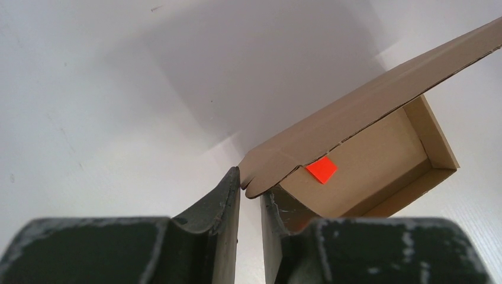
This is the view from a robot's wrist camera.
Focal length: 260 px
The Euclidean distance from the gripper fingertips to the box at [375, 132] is 21.2 centimetres.
